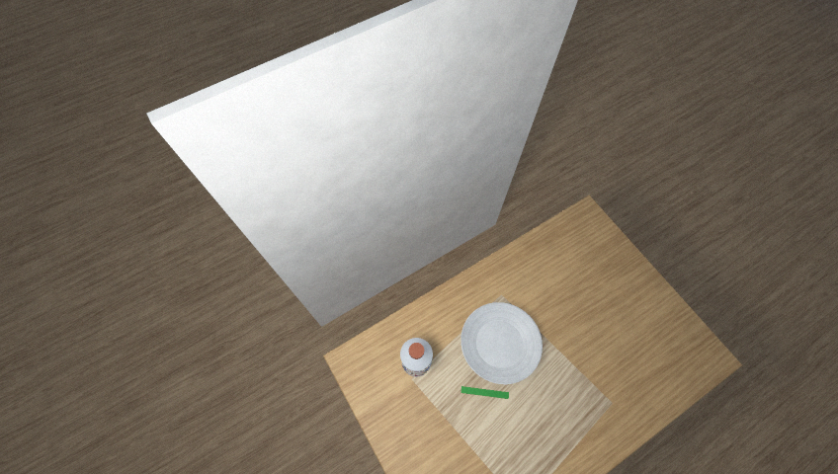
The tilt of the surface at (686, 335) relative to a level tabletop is 0°.
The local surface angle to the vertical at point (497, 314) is 62°.
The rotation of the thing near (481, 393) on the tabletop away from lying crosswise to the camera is 7°.
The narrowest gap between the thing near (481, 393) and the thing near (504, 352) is 22 millimeters.
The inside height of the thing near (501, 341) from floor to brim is 20 millimeters.
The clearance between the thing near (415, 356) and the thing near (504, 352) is 69 millimeters.
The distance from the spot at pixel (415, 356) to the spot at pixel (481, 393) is 202 millimeters.
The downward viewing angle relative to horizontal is 65°.
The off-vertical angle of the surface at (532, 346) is 61°.
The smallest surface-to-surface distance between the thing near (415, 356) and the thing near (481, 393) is 77 millimeters.
